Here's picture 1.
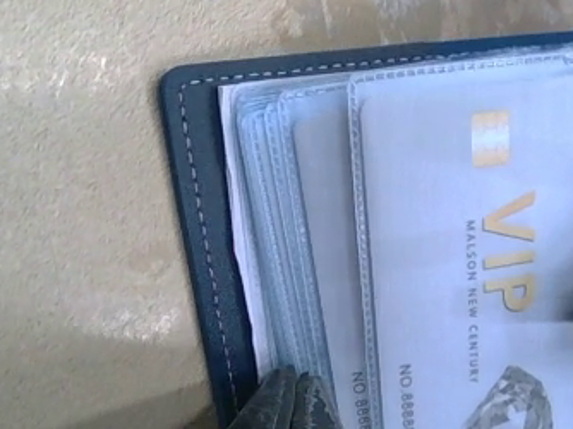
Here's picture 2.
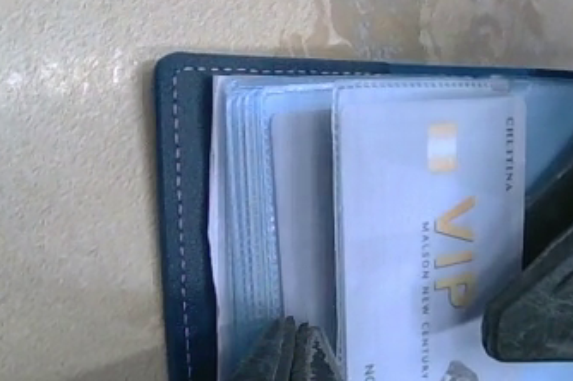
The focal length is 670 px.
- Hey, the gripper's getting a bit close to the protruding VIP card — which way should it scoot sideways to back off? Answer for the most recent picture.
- left
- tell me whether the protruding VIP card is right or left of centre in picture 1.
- right
